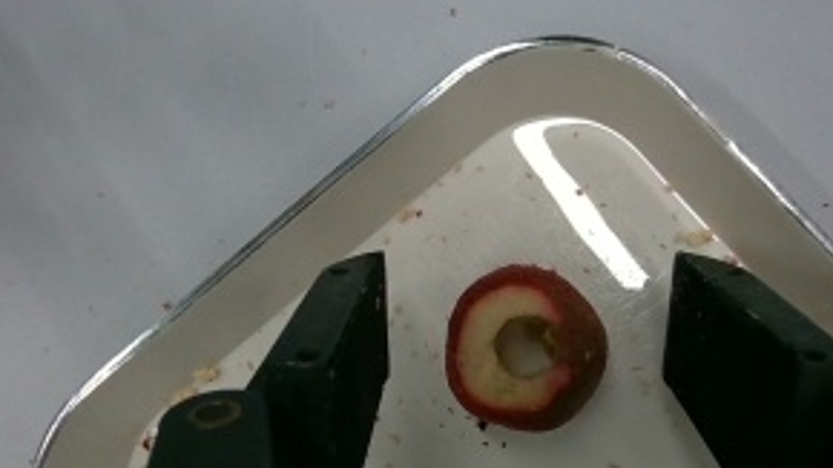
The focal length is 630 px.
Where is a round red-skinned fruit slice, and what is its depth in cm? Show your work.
Location: (527, 351)
Opposite edges: (525, 265), (525, 429)
Apparent span = 429 - 265 = 164 px
Real span ≈ 2.8 cm
Distance from the camera = focal length × real span / apparent span = 630 × 2.8 / 164 = 10.8 cm
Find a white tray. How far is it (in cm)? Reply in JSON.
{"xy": [555, 165], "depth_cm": 12.8}
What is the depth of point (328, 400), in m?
0.069
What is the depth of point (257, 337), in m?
0.133
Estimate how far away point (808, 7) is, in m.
0.127
